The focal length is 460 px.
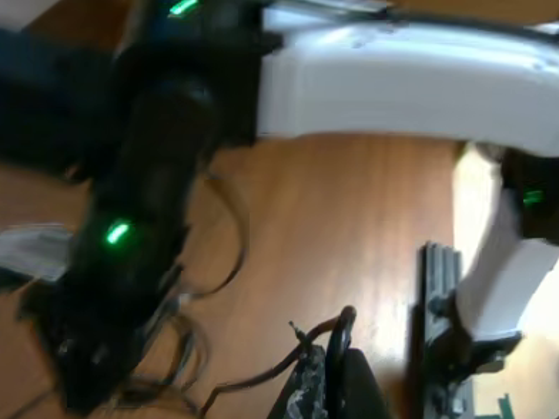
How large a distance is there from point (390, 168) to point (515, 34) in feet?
2.03

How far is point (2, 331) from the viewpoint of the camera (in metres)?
0.53

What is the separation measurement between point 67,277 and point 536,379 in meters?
1.79

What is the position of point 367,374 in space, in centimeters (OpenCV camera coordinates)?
(1.5, 2.9, 7.9)

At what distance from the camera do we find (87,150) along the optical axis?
0.24m

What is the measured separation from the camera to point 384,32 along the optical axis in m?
0.21

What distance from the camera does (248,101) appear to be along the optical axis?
0.695 ft

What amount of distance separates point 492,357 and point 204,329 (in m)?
0.33

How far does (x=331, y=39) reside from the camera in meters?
0.20

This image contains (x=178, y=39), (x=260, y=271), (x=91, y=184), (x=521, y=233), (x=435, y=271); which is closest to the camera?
(x=178, y=39)

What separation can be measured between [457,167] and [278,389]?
0.57 m

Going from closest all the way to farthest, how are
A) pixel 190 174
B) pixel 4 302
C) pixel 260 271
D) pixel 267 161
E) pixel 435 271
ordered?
1. pixel 190 174
2. pixel 4 302
3. pixel 260 271
4. pixel 435 271
5. pixel 267 161

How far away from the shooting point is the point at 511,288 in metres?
0.38

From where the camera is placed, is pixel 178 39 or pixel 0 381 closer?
pixel 178 39

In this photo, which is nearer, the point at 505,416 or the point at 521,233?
the point at 521,233

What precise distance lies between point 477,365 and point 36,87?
48.4 cm

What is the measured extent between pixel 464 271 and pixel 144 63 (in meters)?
0.64

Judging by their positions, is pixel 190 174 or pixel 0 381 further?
pixel 0 381

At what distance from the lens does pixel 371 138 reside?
87.7cm

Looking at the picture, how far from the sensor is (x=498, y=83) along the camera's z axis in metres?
0.21

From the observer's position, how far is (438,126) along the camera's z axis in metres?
0.23

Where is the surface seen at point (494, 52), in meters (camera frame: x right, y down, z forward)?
(0.104, -0.077, 0.213)

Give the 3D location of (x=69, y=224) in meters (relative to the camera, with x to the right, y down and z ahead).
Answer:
(-0.262, 0.019, 0.623)
